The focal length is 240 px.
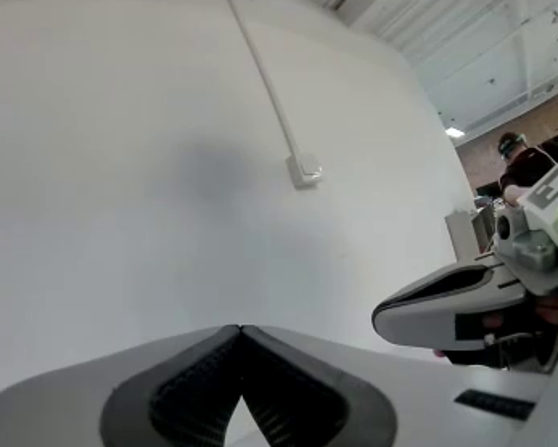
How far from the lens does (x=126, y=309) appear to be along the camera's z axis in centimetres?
37.1

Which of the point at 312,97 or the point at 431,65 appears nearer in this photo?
the point at 312,97

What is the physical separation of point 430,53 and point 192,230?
10.424 feet

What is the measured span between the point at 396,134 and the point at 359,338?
101.6 cm

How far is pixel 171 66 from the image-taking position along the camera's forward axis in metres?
0.542

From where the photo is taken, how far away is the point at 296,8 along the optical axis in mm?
1078

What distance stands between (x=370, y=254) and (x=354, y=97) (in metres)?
0.734

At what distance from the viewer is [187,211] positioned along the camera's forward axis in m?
0.480

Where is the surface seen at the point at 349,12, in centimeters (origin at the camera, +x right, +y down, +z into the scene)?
(55.3, -146.7, 135.7)

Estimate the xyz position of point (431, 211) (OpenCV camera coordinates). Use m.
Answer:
(0.782, -0.052, 1.169)

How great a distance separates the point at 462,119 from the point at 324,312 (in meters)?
5.842

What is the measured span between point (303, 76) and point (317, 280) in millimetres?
757

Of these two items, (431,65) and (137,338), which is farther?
(431,65)

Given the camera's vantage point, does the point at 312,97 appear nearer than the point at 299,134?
No

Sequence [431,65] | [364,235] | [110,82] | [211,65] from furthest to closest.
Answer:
[431,65] → [364,235] → [211,65] → [110,82]

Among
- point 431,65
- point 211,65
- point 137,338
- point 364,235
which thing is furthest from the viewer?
point 431,65

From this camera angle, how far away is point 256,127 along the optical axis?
25.47 inches

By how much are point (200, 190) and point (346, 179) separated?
51.0 cm

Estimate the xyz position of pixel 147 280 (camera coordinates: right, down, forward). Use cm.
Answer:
(-24.0, 11.0, 40.4)

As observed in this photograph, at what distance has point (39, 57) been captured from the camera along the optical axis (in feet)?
1.105

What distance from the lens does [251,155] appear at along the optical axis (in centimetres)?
61.1

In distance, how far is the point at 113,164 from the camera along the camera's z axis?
1.346ft

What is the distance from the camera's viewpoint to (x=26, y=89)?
316mm
